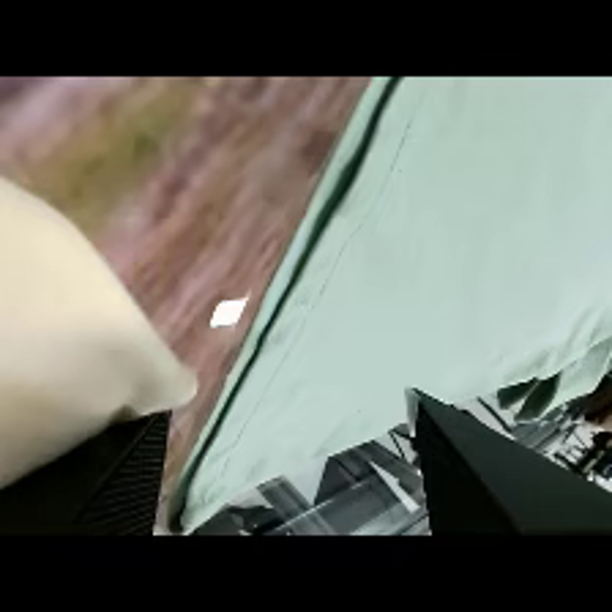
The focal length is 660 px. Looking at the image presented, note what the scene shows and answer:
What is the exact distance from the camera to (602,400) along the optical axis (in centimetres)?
98.7

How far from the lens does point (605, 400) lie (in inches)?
38.93
